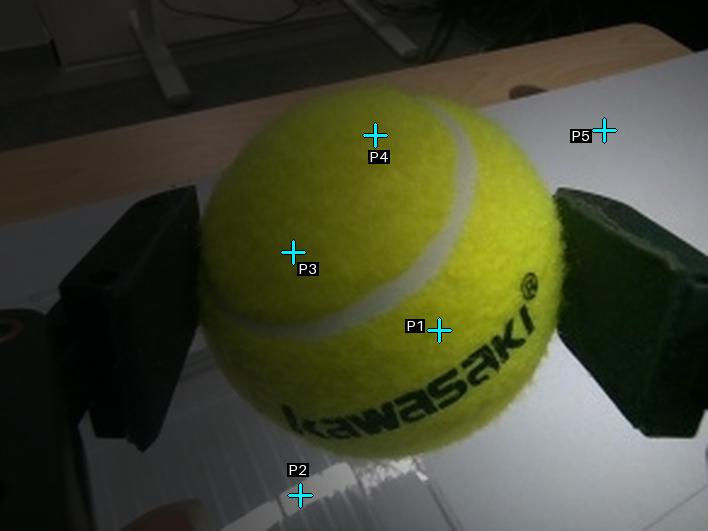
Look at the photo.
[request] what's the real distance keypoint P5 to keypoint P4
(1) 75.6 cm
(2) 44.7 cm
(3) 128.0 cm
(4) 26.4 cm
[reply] 2
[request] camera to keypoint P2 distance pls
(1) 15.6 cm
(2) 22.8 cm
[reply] 2
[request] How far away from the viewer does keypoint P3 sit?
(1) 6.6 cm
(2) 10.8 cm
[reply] 1
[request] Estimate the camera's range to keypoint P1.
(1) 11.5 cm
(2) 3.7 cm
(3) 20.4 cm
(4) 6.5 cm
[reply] 4
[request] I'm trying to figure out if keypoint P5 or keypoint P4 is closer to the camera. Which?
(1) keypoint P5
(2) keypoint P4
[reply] 2
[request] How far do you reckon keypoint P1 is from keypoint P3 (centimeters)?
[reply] 2.0 cm
